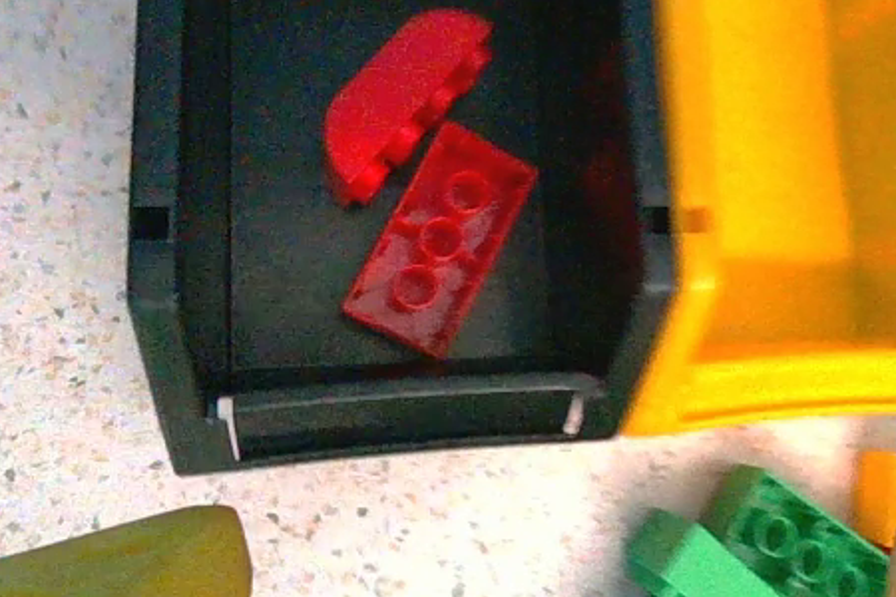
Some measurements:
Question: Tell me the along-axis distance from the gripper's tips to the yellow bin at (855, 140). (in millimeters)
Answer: Still 216 mm.

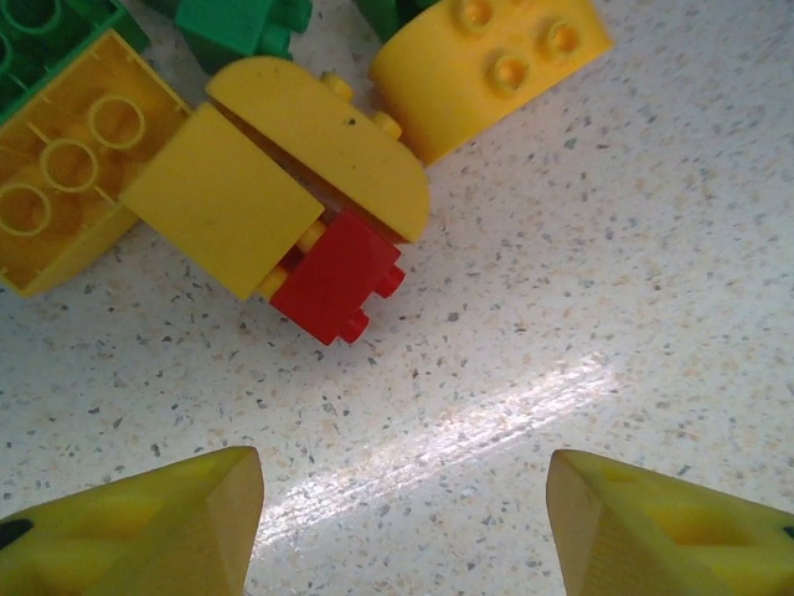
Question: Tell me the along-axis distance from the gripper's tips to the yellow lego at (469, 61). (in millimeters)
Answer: Still 63 mm.

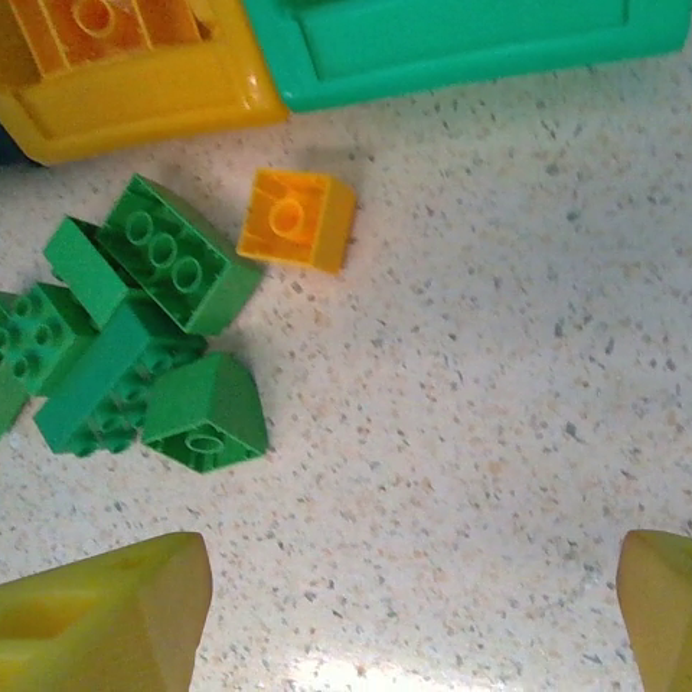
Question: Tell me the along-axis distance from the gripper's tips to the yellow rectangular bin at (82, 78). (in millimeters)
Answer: Still 154 mm.

